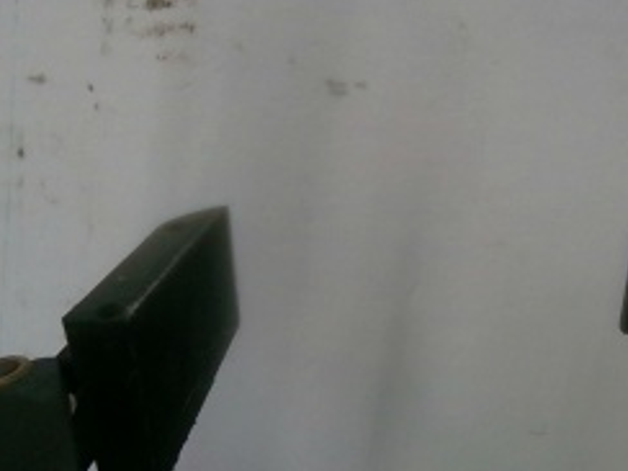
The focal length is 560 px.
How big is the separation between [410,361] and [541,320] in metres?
0.056

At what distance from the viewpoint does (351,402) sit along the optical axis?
236 millimetres

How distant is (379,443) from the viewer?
23.6cm

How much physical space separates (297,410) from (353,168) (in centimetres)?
10.5

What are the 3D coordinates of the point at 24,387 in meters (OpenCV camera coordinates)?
(-0.033, 0.017, 0.068)

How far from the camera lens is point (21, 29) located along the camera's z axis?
0.243 meters

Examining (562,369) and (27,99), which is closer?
(562,369)

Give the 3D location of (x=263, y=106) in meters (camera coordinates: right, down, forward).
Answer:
(-0.020, -0.052, 0.229)

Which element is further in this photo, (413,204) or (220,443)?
(220,443)

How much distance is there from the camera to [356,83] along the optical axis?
0.727ft

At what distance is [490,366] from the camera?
22.4 cm

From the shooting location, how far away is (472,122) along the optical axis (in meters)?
0.215

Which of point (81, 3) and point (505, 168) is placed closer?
point (505, 168)

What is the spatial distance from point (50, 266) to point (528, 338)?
204 mm

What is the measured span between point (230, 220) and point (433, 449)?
0.420 ft

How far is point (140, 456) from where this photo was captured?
0.248ft

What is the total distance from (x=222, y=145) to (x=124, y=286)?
162 millimetres

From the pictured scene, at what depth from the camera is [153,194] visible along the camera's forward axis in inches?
9.48

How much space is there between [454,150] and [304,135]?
6.0 cm

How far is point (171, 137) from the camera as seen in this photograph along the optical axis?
0.777ft

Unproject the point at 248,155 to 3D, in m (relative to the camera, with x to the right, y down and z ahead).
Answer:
(-0.026, -0.033, 0.232)
